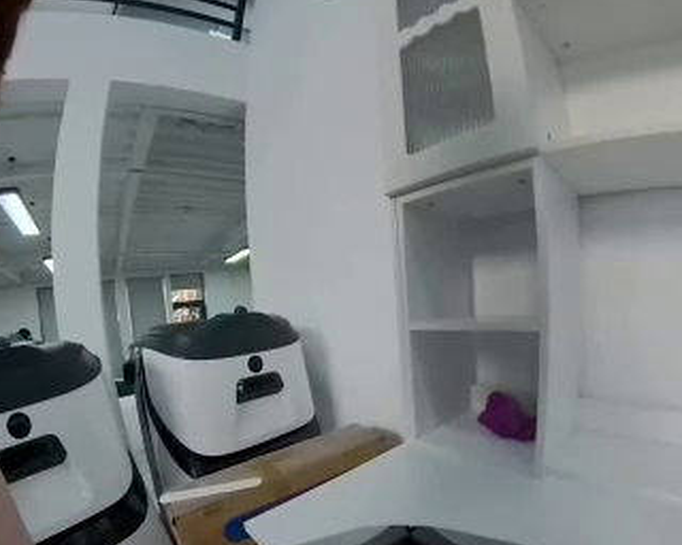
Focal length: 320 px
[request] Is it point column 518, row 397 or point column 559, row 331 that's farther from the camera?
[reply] point column 518, row 397
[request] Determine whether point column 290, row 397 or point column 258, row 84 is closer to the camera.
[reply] point column 290, row 397
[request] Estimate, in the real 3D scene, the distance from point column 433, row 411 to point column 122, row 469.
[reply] 80.0 cm
